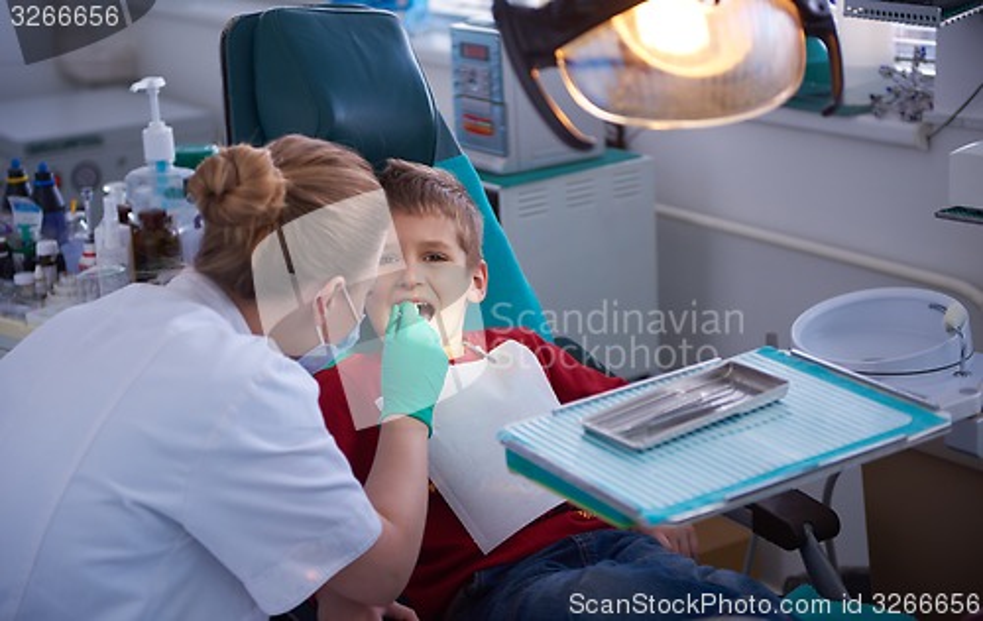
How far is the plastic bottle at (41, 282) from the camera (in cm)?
218.6
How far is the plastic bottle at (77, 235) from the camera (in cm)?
230.3
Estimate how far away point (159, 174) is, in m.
2.164
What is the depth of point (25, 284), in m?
2.195
